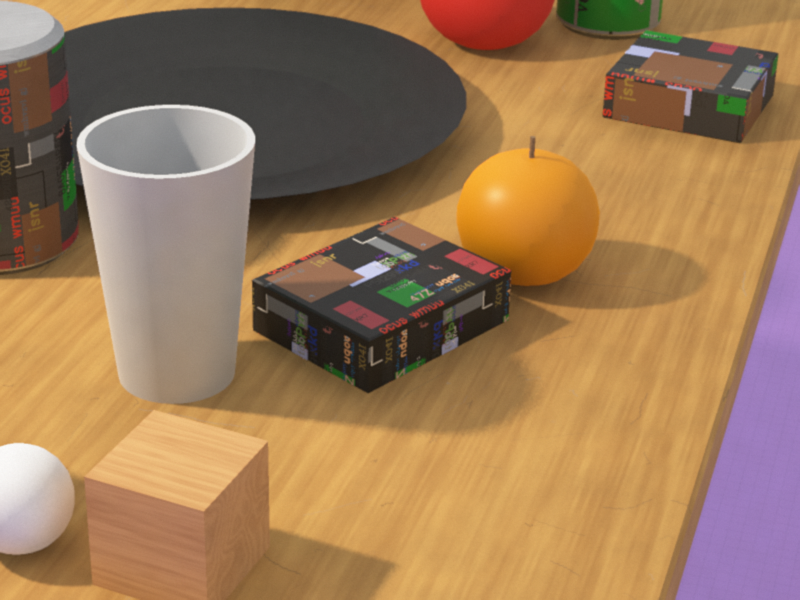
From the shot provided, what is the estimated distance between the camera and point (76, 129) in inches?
38.26

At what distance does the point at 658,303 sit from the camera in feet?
2.72

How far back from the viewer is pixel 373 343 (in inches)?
29.36

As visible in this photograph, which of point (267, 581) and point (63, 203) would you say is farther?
point (63, 203)

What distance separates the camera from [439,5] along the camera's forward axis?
1.07 meters

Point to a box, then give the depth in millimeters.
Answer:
[690, 86], 985 millimeters

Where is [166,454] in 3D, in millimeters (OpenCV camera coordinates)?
(-82, 54, 632)

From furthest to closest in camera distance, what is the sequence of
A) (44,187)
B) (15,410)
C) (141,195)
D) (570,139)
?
(570,139) → (44,187) → (15,410) → (141,195)

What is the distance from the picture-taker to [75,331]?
0.80 meters

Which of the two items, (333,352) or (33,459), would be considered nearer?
(33,459)

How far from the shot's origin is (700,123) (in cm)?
99.1

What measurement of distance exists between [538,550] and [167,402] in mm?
175

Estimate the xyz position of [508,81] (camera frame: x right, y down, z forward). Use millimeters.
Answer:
(63, -128, 1057)

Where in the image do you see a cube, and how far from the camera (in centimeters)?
[178, 510], 60.8 centimeters

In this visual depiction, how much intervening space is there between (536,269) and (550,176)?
0.139 ft

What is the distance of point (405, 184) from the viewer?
0.93 metres

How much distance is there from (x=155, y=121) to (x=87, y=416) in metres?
0.12

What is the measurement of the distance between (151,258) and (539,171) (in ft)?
0.64

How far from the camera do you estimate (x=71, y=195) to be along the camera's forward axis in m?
0.85
